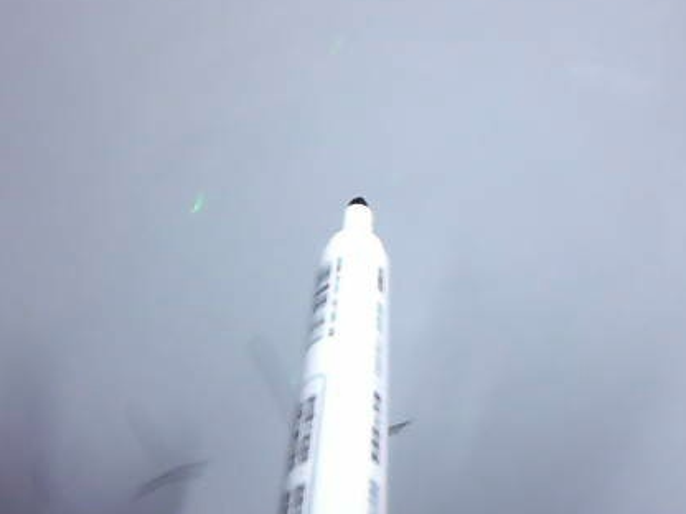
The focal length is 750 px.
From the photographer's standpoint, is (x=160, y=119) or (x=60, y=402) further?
(x=60, y=402)

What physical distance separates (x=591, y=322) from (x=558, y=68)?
0.312ft

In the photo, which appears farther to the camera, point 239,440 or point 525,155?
point 239,440

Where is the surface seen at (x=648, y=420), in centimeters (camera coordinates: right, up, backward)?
(11.8, -6.3, -28.1)

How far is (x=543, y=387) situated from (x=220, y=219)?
15.8 cm

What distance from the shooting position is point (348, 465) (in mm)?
100

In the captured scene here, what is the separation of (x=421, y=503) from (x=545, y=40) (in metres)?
0.212

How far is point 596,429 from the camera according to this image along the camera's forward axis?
29.2cm

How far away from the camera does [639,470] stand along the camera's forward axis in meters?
0.290

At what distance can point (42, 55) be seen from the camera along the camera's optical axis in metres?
0.364

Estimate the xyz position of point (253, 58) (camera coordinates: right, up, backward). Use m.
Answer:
(-0.036, 0.080, -0.306)

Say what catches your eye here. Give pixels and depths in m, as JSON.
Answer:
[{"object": "marker pen", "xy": [337, 430], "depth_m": 0.104}, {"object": "whiteboard", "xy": [558, 116], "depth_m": 0.259}]

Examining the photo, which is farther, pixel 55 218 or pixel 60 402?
pixel 60 402

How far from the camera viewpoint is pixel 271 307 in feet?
1.131

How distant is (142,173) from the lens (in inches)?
13.86

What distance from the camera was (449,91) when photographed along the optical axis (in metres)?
0.274

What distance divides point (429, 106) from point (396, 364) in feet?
0.373

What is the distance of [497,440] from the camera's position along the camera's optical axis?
315mm
